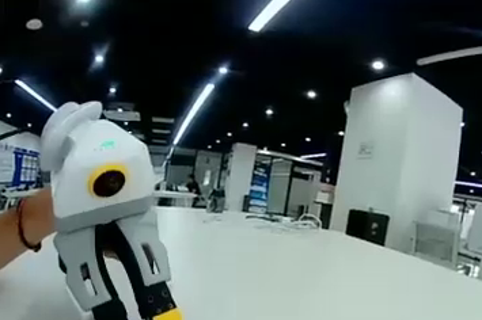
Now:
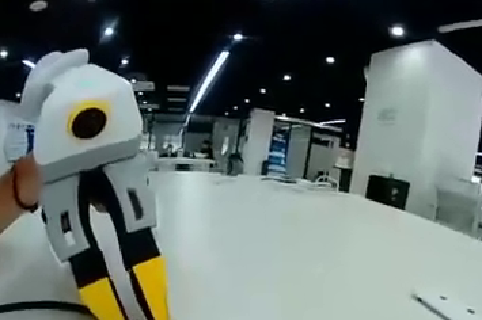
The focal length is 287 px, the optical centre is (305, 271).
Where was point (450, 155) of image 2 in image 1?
[428, 186]
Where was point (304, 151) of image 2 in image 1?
[285, 185]
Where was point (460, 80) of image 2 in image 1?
[439, 112]
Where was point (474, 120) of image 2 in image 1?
[452, 150]
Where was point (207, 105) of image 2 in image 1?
[190, 138]
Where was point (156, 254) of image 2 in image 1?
[173, 306]
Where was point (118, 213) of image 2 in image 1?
[134, 266]
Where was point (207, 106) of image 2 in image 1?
[190, 139]
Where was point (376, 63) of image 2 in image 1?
[356, 97]
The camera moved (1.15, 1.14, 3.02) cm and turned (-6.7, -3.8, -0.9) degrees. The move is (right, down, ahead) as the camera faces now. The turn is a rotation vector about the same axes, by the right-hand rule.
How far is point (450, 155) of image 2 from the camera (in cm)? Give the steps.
Same point in image 1: (428, 186)
Lens distortion: too large to triangulate
Depth ≈ 247.8 cm
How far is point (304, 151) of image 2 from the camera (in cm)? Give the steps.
Same point in image 1: (285, 185)
Lens distortion: too large to triangulate
Depth ≈ 531.5 cm
